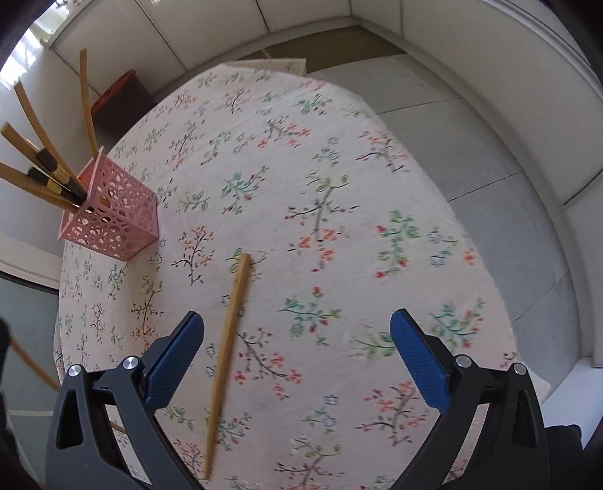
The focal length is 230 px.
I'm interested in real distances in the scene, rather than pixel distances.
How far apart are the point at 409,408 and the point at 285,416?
0.306 ft

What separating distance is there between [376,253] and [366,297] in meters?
0.033

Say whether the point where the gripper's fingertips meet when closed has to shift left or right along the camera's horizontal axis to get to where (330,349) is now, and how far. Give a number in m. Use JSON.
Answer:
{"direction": "right", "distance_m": 0.022}

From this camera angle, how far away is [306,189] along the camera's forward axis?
19.4 centimetres

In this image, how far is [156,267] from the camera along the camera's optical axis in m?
0.213

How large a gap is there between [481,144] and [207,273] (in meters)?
0.678

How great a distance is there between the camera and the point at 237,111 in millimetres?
256

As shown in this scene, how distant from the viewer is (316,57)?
66.2 cm

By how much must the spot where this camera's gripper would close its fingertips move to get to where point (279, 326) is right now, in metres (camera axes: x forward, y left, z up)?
(0.037, 0.014, -0.021)

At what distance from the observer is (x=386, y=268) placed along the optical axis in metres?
0.159

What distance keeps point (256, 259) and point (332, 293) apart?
0.218 ft

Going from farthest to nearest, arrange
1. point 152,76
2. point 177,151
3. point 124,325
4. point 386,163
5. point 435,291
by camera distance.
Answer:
point 152,76, point 177,151, point 124,325, point 386,163, point 435,291

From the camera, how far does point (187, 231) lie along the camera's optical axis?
8.44 inches

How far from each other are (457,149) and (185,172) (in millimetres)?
587

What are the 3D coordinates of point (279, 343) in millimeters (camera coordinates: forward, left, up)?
(163, 14, -70)

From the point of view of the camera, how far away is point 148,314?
0.200m

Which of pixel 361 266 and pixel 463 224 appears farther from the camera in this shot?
pixel 463 224

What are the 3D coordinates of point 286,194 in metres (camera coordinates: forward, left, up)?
(0.197, 0.009, 0.047)

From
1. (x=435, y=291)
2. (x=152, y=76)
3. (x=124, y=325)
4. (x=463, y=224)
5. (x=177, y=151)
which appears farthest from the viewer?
(x=152, y=76)

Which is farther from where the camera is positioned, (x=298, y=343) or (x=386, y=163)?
(x=386, y=163)

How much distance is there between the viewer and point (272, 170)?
20.9cm

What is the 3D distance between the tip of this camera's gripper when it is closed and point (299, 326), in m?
0.039

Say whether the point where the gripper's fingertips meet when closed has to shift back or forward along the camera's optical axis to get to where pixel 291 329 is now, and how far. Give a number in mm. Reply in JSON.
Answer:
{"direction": "forward", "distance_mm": 35}

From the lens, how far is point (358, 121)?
0.202 m

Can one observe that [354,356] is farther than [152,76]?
No

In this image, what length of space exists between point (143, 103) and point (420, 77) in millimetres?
1004

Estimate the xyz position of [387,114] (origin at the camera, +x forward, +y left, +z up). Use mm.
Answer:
(510, -238, 358)
